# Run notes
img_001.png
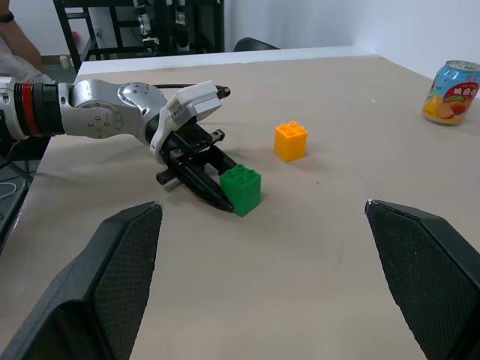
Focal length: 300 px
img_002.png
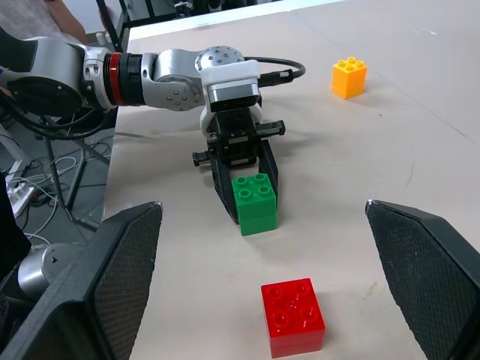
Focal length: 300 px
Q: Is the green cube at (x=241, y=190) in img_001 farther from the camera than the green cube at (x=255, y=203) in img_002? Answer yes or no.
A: yes
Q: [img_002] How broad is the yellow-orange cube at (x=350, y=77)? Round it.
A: 4 cm
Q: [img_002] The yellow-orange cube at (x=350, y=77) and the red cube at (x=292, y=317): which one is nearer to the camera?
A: the red cube
